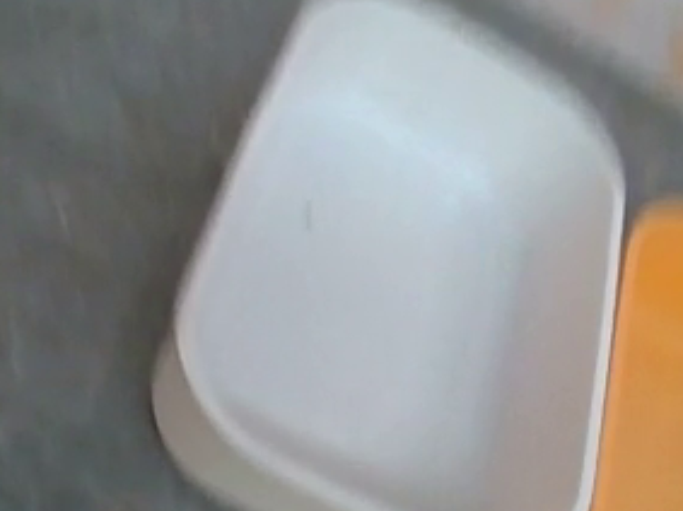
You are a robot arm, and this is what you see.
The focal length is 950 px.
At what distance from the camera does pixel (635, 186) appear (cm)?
56.5 centimetres.
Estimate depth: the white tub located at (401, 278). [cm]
43.6 centimetres.
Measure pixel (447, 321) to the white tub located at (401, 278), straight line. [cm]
2.9 centimetres.
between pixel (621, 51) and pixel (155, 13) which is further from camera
Pixel (621, 51).
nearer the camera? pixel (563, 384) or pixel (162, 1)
Pixel (563, 384).
